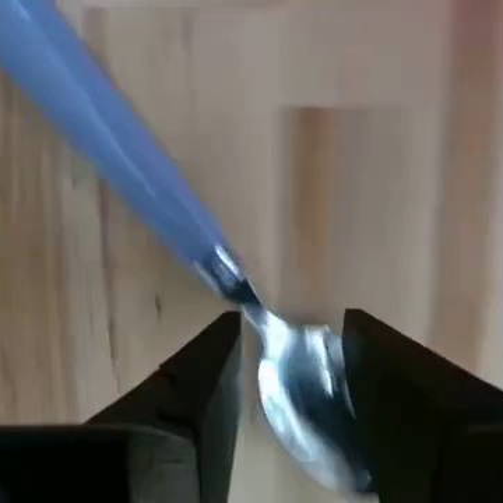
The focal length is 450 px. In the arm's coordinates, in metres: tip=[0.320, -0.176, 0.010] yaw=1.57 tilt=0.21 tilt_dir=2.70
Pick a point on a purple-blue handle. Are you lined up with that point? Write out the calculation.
Purple-blue handle: at (23, 32)
Spot straight below the gripper: (282, 300)
Error right in the picture ≈ -0.065 m
Error up in the picture ≈ 0.070 m
Picture right, in the arm's axes = (cos(yaw), sin(yaw)) = (cos(1.57), sin(1.57)) = (0.001, 1.000)
Picture up, in the arm's axes = (-sin(yaw), cos(yaw)) = (-1.000, 0.001)
Move = error right * picture right + error up * picture up = -0.065 * (0.001, 1.000) + 0.070 * (-1.000, 0.001) = (-0.070, -0.065) m
Goal = tip + move = (0.320, -0.176) + (-0.070, -0.065) = (0.250, -0.241) m
Distance to move = sqrt((-0.070)^2 + (-0.065)^2) = 0.096 m
Lined up (within 0.02 m)? 0.096 >= 0.02, so no
